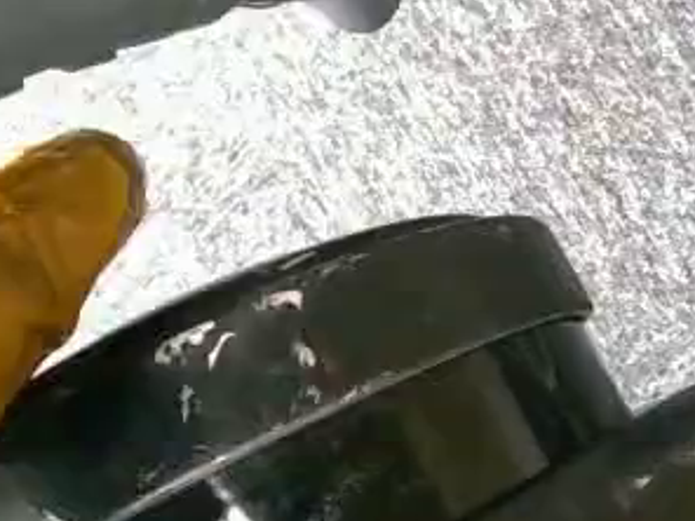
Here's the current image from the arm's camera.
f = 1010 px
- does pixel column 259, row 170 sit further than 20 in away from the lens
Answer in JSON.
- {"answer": true}
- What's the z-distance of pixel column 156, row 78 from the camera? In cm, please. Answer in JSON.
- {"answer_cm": 86.8}
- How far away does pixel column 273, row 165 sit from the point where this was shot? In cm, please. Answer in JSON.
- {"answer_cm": 79.4}
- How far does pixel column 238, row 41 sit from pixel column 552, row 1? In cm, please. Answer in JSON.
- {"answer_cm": 27.9}
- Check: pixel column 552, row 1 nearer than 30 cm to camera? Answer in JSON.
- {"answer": false}
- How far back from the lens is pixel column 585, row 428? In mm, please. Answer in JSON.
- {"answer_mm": 128}
